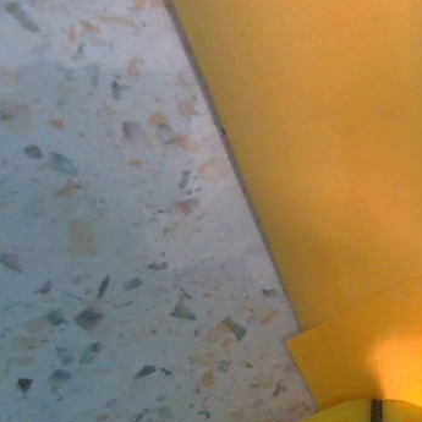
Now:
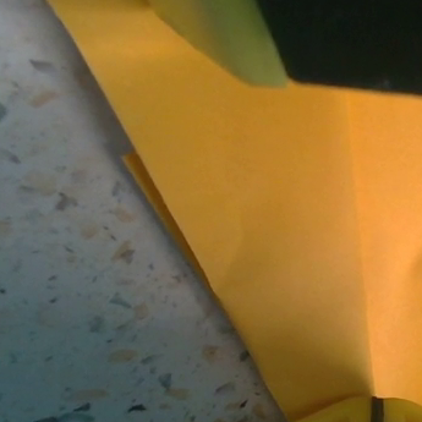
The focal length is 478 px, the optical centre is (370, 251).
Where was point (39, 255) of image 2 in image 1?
out of view
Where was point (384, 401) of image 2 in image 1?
on the gripper
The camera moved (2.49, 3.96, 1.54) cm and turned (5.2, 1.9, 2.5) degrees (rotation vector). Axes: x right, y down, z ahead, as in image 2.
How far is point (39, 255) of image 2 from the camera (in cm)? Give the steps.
Same point in image 1: out of view, so can't triangulate
Depth by eye ≈ 6.5 cm
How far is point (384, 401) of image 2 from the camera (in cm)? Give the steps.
Same point in image 1: it moves with the camera, so can't triangulate
Depth by eye ≈ 8.7 cm
